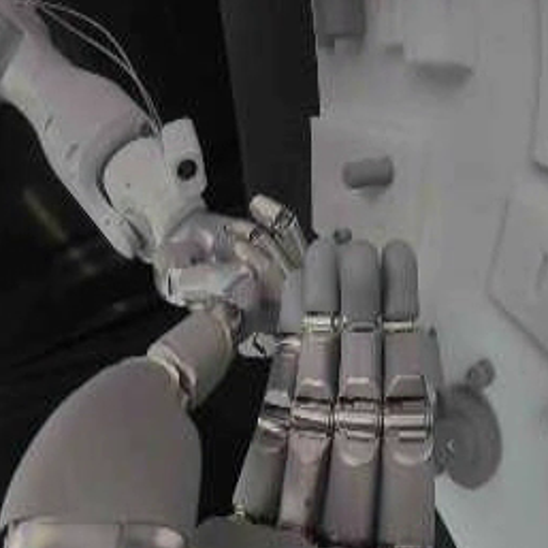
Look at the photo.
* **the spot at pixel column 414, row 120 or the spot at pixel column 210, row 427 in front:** the spot at pixel column 414, row 120
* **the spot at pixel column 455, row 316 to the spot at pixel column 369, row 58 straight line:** 12.0 centimetres
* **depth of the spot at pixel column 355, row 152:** 17.5 centimetres
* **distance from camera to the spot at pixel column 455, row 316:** 15.0 centimetres
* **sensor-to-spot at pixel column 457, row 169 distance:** 12.3 centimetres
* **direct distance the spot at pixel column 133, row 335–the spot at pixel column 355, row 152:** 124.5 centimetres
